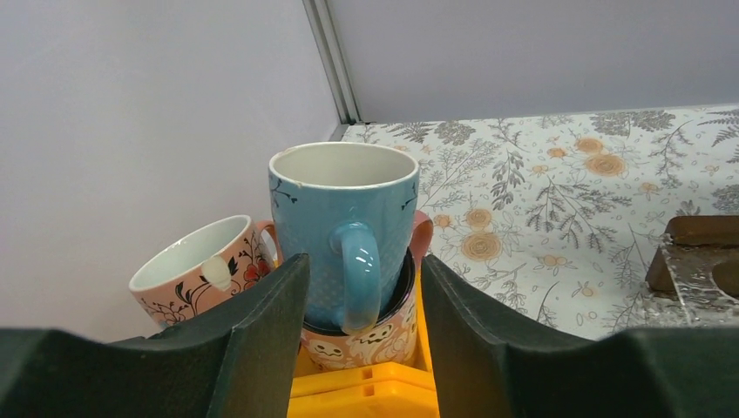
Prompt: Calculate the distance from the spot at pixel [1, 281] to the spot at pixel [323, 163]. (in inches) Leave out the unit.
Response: 8.6

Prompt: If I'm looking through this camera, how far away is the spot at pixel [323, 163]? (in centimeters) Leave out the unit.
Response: 23.6

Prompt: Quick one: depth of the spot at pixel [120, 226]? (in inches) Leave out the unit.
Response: 12.1

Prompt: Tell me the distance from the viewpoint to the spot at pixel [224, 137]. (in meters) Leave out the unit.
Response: 0.415

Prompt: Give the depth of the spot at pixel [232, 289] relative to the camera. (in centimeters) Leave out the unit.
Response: 21.6

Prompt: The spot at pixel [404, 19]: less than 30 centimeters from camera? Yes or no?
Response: no

